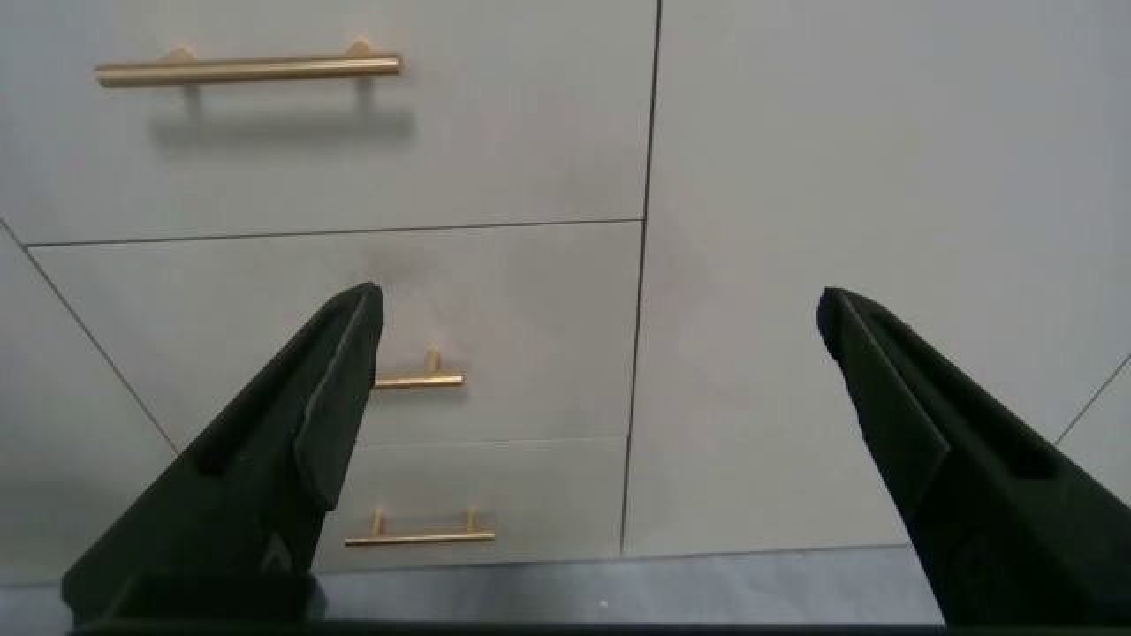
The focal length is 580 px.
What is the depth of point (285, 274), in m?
0.394
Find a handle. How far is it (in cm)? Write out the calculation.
Position in the image: (179, 69)
Opposite edges: (95, 70), (399, 57)
Size in pixels = √((399 - 95)² + (70 - 57)²) = 304 px
True size ≈ 15.0 cm
Depth = focal length × true size / size in pixels = 580 × 15.0 / 304 = 28.6 cm
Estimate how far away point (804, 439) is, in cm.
54.9
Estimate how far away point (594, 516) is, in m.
0.614
